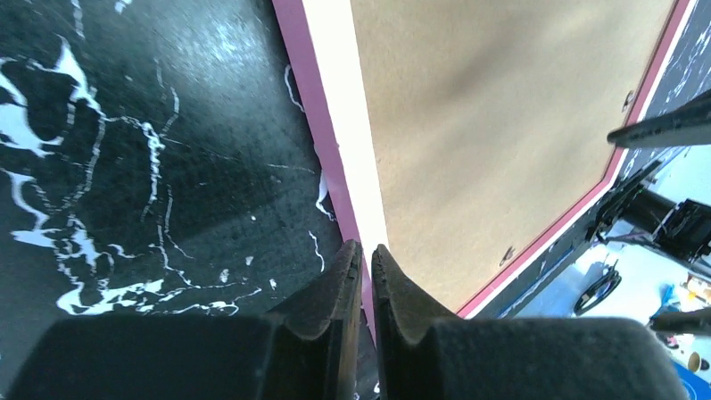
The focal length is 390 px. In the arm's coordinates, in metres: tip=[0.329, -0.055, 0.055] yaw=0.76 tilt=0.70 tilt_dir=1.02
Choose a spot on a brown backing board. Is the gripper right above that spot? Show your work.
Brown backing board: pixel (502, 63)
Spot straight below the gripper: (311, 197)
Error right in the image ≈ 0.114 m
Error up in the image ≈ 0.037 m
Image right, in the arm's axes = (cos(yaw), sin(yaw)) = (cos(0.76), sin(0.76)) = (0.725, 0.689)
Image up, in the arm's axes = (-sin(yaw), cos(yaw)) = (-0.689, 0.725)
Move = error right × image right + error up × image up = 0.114 × (0.725, 0.689) + 0.037 × (-0.689, 0.725) = (0.057, 0.105) m
Goal = tip + move = (0.329, -0.055) + (0.057, 0.105) = (0.386, 0.050) m
Length of the move = √(0.057² + 0.105²) = 0.119 m
Lined up (within 0.02 m)? 0.119 ≥ 0.02, so no
